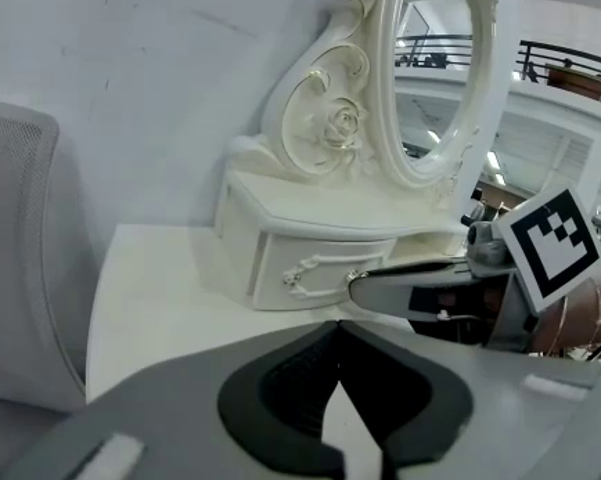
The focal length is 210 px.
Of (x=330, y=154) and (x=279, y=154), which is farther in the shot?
(x=330, y=154)

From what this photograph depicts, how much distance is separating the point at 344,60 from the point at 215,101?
16.7cm

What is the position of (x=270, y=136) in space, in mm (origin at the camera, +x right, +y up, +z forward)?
(-38, 121, 230)

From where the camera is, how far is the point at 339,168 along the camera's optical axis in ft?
0.994

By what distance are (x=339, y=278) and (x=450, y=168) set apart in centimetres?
54.3

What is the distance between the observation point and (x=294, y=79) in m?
0.201

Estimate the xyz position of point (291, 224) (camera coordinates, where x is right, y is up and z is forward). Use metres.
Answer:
(-0.007, 0.011, 0.148)

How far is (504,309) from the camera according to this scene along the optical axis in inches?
3.48

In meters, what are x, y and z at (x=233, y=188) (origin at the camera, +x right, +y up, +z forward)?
(-0.068, 0.050, 0.204)

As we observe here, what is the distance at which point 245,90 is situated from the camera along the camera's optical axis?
0.218 metres

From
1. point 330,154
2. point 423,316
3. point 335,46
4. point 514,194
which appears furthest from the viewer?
point 514,194

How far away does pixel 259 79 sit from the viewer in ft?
0.712

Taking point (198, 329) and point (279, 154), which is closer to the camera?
point (198, 329)

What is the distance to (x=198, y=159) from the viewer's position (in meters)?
0.238

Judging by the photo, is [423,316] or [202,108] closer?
[423,316]

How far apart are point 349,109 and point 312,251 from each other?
19.9cm

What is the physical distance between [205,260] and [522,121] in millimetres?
3768

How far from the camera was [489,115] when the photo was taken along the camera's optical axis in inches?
21.56

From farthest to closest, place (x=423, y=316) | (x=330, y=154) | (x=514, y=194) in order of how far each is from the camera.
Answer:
(x=514, y=194) → (x=330, y=154) → (x=423, y=316)

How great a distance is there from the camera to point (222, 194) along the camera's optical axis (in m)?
0.250

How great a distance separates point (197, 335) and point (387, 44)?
39.5 cm

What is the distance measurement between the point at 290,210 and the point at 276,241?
0.087 feet

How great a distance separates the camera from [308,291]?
7.84 inches
